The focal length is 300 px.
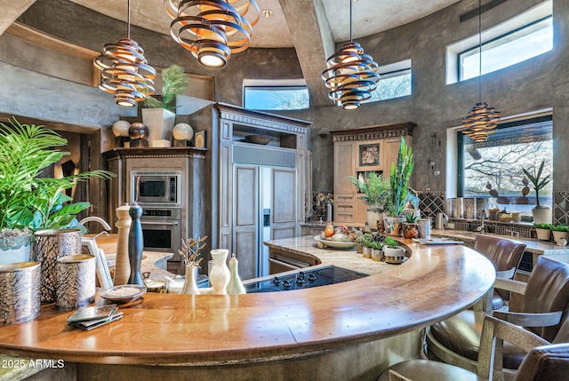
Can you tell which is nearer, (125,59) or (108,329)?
(108,329)

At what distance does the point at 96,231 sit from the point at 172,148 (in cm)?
252

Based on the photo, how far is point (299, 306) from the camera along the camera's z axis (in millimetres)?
1156

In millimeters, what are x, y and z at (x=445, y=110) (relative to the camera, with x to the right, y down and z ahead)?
(2771, -1374, 5168)

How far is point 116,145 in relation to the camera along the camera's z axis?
5.74 meters

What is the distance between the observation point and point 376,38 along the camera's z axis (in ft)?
20.5

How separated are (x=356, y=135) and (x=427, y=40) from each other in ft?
6.83

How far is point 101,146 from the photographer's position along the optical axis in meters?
5.55

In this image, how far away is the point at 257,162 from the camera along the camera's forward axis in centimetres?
552

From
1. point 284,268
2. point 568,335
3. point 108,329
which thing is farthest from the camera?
point 284,268

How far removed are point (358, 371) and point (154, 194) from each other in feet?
15.4

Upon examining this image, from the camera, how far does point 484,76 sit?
4.67 m

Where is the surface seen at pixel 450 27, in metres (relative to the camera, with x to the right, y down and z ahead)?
(2.86, -2.80, 5.19)

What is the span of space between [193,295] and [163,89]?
5107 mm

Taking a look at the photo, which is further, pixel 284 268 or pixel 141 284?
pixel 284 268

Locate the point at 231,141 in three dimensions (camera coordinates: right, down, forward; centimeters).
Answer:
(-91, -84, 518)

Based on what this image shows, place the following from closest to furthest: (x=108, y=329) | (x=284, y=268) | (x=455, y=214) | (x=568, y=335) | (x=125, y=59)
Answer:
(x=108, y=329)
(x=568, y=335)
(x=125, y=59)
(x=284, y=268)
(x=455, y=214)

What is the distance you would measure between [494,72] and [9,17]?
672cm

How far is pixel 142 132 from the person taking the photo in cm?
521

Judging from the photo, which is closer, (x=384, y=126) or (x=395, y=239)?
(x=395, y=239)

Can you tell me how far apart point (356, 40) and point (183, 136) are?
422 centimetres

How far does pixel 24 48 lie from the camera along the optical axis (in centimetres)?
493

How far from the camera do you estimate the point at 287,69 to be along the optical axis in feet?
22.2
